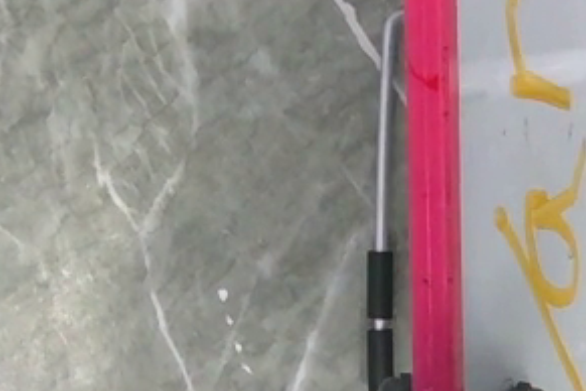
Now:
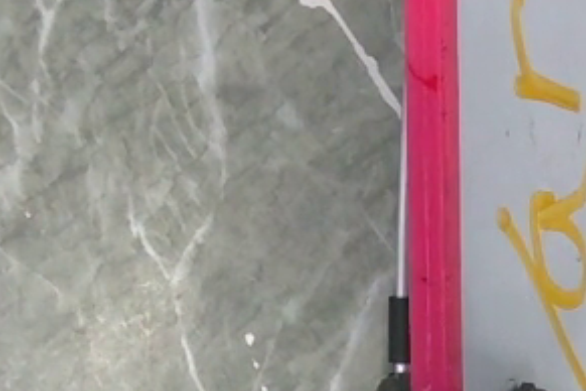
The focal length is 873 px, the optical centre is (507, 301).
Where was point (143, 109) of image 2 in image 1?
[110, 52]
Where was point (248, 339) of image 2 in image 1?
[221, 294]
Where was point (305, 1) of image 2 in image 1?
out of view
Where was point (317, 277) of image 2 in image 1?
[293, 230]
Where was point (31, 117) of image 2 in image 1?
out of view
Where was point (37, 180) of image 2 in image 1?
out of view
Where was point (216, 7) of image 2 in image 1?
out of view
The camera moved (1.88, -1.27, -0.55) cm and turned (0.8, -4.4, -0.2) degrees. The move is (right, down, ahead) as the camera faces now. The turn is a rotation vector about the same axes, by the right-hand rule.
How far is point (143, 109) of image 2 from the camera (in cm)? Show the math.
In image 1: (110, 52)
Lens distortion: small
Corrected for the turn = (110, 52) rotated by (-0.8, 4.4, 0.2) degrees = (190, 71)
Parallax in x = 190 - 143 = 47 px
Pixels from centre = 190 - 507 = -317 px
Depth = (focal length * move right - pixels from centre * move ahead) / parallax = (873 * 1.88 - (-317) * (-0.55)) / 47 = (1641.24 - 174.35) / 47 = 1466.89 / 47 = 31.2 cm
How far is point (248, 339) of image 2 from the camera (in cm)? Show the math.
In image 1: (221, 294)
Lens distortion: small
Corrected for the turn = (221, 294) rotated by (-0.8, 4.4, 0.2) degrees = (294, 305)
Parallax in x = 294 - 248 = 46 px
Pixels from centre = 294 - 507 = -213 px
Depth = (focal length * move right - pixels from centre * move ahead) / parallax = (873 * 1.88 - (-213) * (-0.55)) / 46 = (1641.24 - 117.15) / 46 = 1524.09 / 46 = 33.1 cm
